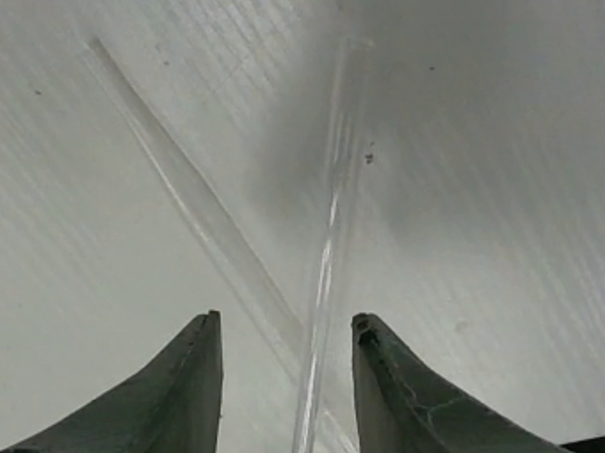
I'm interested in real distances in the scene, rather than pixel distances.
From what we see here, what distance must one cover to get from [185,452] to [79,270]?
0.348 ft

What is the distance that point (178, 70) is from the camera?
0.147 meters

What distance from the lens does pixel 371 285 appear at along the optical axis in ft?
0.564

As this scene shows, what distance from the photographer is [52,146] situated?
0.539ft

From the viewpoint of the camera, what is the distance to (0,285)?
196 mm

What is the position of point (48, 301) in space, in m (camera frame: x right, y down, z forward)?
(-0.072, 0.021, 0.196)

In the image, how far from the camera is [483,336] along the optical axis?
175 millimetres

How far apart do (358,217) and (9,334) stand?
4.62 inches

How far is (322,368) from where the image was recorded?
193mm

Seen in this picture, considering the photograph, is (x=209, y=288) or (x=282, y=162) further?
(x=209, y=288)

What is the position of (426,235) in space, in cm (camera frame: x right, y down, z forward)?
(2.8, 0.2, 16.1)

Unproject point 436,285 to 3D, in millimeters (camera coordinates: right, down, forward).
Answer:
(33, 14, 168)

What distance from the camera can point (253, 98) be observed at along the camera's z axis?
5.83 inches

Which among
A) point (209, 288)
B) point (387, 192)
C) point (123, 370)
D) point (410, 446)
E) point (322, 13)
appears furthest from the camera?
point (123, 370)

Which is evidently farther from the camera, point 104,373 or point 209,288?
point 104,373

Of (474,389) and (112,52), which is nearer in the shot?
(112,52)

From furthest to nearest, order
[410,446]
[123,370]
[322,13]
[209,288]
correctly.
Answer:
[123,370] → [209,288] → [322,13] → [410,446]

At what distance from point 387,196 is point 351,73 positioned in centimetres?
3.0

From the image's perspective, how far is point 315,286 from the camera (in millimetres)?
175

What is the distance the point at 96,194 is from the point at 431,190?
81 millimetres

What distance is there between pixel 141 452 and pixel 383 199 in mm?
94

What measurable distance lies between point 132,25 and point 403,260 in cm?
8.0

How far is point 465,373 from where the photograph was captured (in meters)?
0.184
